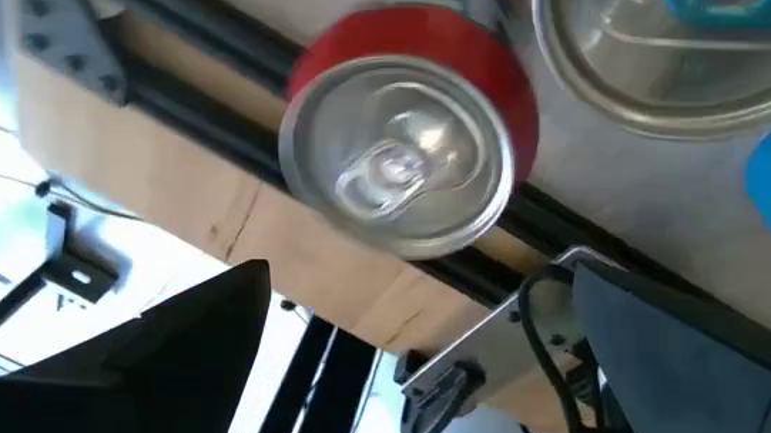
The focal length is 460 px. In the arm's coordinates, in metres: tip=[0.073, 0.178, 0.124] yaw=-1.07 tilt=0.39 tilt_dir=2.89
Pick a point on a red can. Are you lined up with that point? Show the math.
Red can: pixel (412, 141)
Going straight down, the gripper lands at: (441, 240)
Error right in the picture ≈ -0.009 m
Error up in the picture ≈ 0.028 m
Picture right, in the arm's axes = (cos(yaw), sin(yaw)) = (cos(-1.07), sin(-1.07)) = (0.480, -0.877)
Picture up, in the arm's axes = (-sin(yaw), cos(yaw)) = (0.877, 0.480)
Move = error right × picture right + error up × picture up = -0.009 × (0.480, -0.877) + 0.028 × (0.877, 0.480) = (0.020, 0.021) m
Goal = tip + move = (0.073, 0.178) + (0.020, 0.021) = (0.093, 0.199) m
Length of the move = √(0.020² + 0.021²) = 0.029 m
Lined up (within 0.02 m)? 0.029 ≥ 0.02, so no
